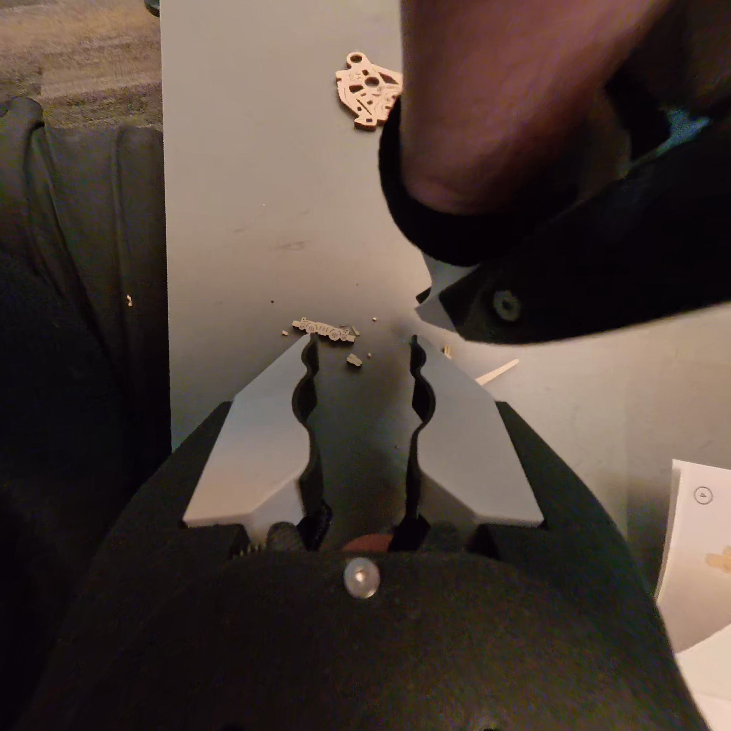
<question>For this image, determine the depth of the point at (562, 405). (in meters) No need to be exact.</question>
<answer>0.15 m</answer>
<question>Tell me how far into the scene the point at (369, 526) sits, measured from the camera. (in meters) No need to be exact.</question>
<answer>0.13 m</answer>
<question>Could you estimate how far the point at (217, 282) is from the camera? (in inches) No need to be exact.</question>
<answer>6 in</answer>
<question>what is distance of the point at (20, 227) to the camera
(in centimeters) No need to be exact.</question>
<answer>17 cm</answer>
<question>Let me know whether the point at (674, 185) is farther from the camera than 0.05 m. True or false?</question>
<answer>False</answer>
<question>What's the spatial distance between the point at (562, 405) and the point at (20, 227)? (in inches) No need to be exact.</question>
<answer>12 in</answer>
